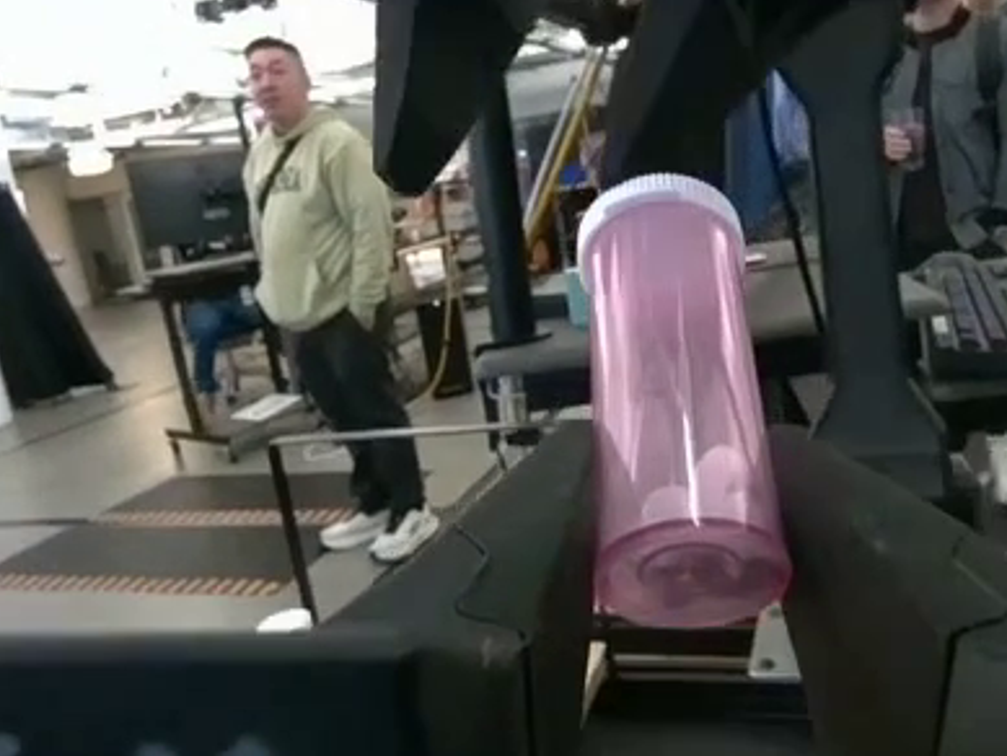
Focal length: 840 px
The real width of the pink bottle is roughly 0.02 m.
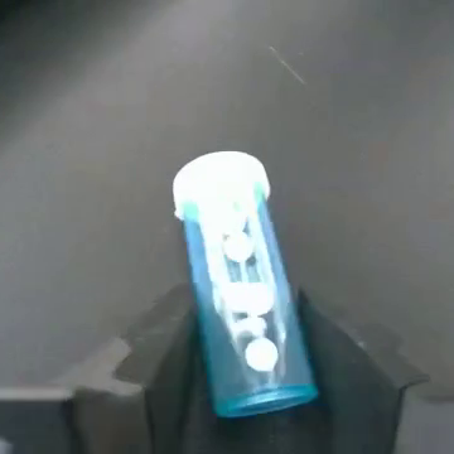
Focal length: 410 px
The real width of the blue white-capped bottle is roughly 0.02 m.
